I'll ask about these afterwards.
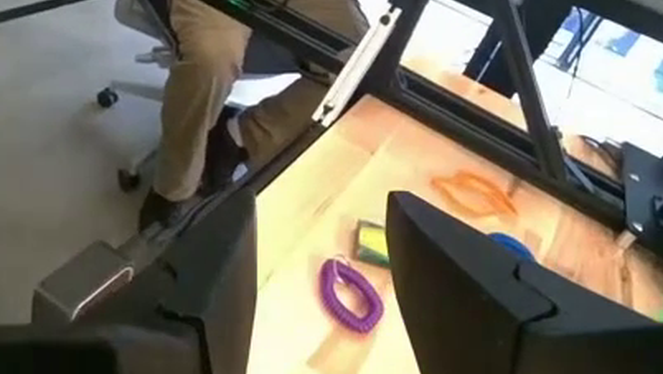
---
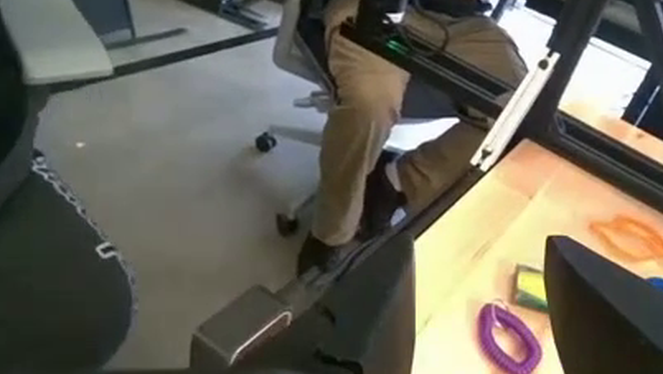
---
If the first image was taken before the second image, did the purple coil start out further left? Yes
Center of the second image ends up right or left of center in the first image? Left
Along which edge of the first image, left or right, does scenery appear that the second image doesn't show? Right
